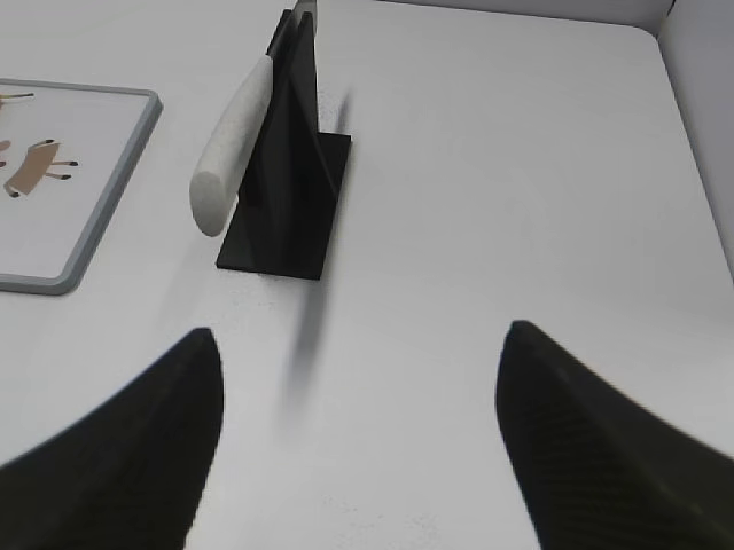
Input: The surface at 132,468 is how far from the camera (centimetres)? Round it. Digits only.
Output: 8
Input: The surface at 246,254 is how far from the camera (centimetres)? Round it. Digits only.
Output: 42
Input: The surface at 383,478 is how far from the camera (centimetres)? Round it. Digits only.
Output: 33
